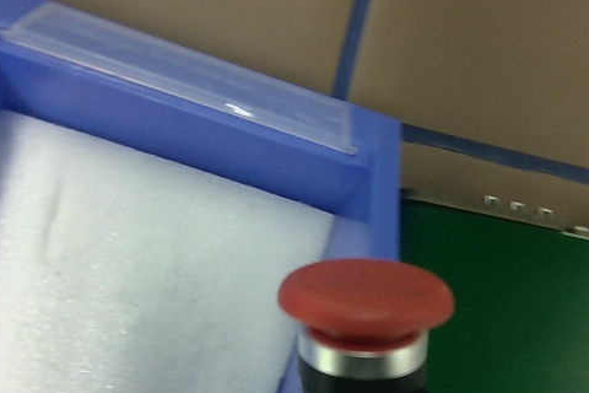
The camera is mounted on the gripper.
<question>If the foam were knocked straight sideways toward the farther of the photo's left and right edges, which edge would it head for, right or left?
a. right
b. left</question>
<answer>a. right</answer>
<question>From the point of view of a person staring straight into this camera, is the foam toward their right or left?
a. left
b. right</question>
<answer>b. right</answer>
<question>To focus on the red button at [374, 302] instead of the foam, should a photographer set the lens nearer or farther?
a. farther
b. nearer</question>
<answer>b. nearer</answer>
